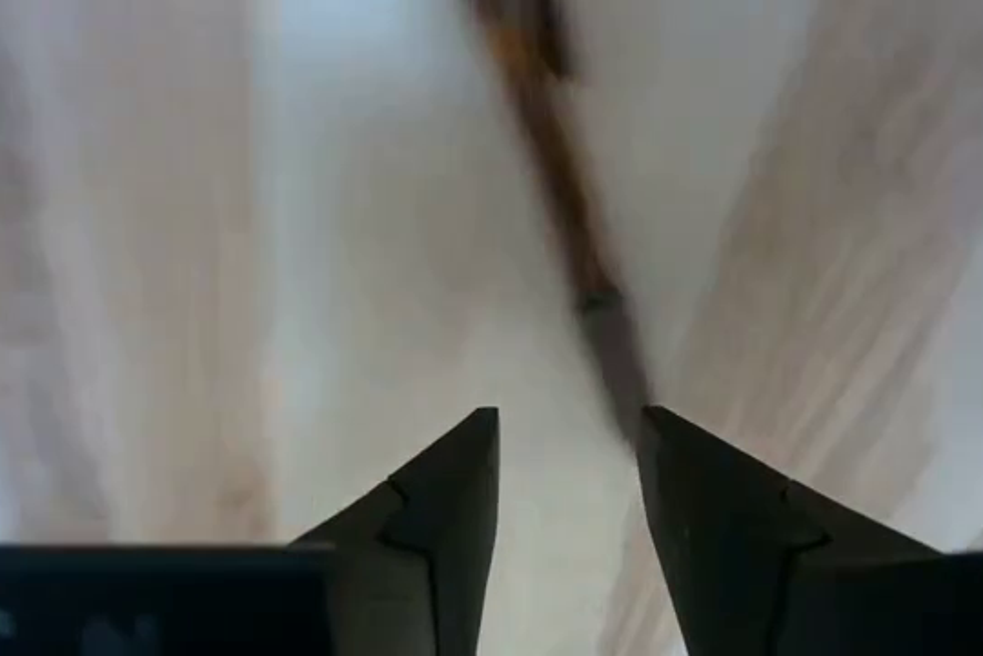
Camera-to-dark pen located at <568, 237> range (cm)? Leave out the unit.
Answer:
11.5
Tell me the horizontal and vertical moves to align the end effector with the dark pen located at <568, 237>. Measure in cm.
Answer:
left: 0.1, up: 3.4
